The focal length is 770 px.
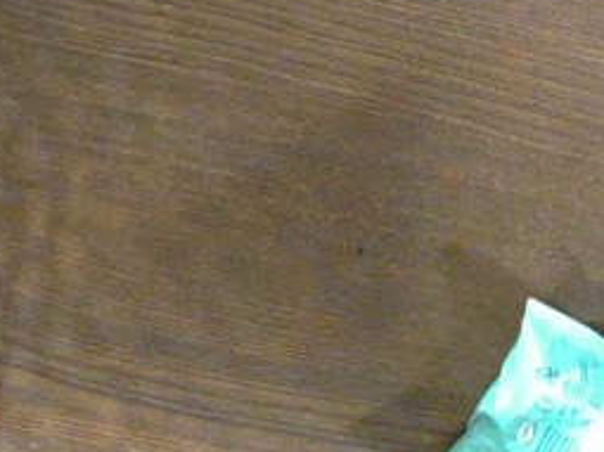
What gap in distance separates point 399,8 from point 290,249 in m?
0.134

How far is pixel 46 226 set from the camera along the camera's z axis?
373 millimetres

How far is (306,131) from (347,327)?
0.099 metres

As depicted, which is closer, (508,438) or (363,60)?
(508,438)

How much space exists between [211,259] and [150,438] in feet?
0.299

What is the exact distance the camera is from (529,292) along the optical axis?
381mm

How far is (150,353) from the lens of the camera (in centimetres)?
37.0

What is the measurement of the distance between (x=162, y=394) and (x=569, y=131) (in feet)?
0.791

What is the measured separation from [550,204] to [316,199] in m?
0.118

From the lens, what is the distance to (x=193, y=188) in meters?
0.378

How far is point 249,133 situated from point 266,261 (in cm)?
6.4

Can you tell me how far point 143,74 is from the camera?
0.381 meters

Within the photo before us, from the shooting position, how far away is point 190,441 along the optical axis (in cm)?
36.8

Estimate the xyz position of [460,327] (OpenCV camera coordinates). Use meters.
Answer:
(0.078, 0.050, 0.379)

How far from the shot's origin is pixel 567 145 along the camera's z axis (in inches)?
15.29

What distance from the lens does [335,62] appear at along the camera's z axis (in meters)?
0.386

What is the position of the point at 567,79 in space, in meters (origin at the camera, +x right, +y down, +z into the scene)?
(0.135, -0.075, 0.391)

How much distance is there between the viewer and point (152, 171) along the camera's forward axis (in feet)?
1.238

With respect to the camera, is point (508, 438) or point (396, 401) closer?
point (508, 438)

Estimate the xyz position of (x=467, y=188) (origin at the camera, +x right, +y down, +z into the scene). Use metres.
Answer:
(0.083, -0.019, 0.384)

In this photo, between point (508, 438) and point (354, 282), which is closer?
point (508, 438)
